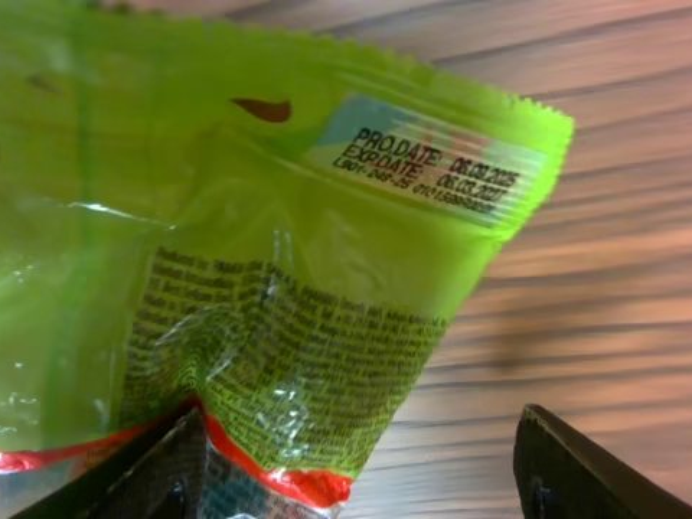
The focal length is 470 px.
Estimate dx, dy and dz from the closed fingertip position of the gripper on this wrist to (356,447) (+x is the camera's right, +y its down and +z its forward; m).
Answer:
(0.000, 0.004, 0.000)

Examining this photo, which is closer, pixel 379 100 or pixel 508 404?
pixel 379 100

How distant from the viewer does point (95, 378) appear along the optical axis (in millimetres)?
86

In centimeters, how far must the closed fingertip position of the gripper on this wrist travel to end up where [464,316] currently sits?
3.3

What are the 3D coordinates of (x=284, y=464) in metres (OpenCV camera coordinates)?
(-0.012, 0.041, 0.093)

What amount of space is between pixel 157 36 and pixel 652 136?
0.09m

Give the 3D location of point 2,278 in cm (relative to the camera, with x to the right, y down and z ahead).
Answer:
(-6.2, 0.3, 8.5)

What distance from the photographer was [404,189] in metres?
0.09

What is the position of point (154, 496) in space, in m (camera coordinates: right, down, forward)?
(-0.030, 0.037, 0.074)

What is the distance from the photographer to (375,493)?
11.8 cm

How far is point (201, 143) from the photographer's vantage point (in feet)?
0.28

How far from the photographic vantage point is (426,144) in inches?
3.25

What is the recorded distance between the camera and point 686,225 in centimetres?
9.6

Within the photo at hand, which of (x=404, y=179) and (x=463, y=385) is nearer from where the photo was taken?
(x=404, y=179)

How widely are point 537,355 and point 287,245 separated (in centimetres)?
6.3

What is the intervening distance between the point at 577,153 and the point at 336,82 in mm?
49

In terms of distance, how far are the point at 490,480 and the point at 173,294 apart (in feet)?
0.30

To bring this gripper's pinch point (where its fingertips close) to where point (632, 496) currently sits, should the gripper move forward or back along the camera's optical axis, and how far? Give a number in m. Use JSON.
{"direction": "back", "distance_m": 0.037}

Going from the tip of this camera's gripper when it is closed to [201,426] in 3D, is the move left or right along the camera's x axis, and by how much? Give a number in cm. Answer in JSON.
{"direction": "left", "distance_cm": 3.1}

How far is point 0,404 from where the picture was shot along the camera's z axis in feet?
0.29

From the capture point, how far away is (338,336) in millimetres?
87

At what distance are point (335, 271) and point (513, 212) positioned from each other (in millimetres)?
37

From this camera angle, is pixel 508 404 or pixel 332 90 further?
pixel 508 404

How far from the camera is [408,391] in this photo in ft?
0.32

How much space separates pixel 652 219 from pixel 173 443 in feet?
0.34
